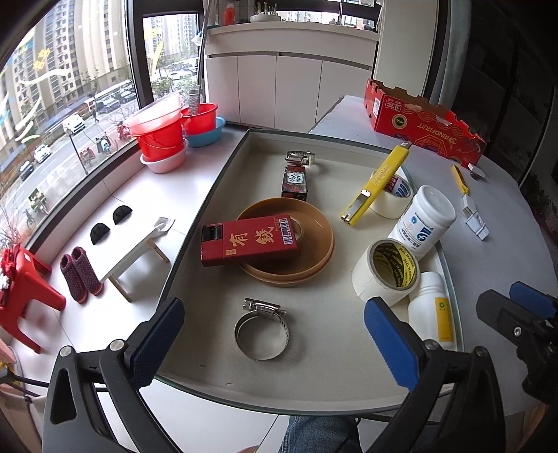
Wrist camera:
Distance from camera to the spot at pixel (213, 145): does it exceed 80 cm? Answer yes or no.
yes

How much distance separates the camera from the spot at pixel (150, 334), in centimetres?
7

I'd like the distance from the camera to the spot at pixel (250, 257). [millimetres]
144

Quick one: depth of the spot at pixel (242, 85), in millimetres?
1191

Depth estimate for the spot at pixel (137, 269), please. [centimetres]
76

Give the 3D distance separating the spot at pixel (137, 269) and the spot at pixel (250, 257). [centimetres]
84

